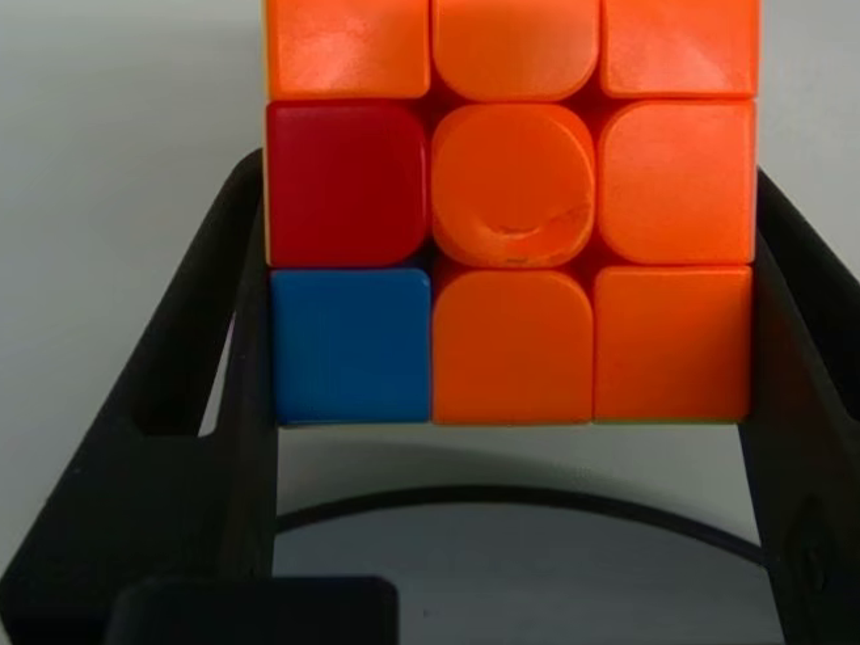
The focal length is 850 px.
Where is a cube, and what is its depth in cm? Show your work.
Pixel: (510, 178)
Edges: (430, 186), (595, 186)
Apparent size = 595 - 430 = 165 px
True size ≈ 2.0 cm
Depth = focal length * true size / apparent size = 850 * 2.0 / 165 = 10.3 cm
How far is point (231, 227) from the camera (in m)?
0.114
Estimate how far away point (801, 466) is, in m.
0.089
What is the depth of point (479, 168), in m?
0.102
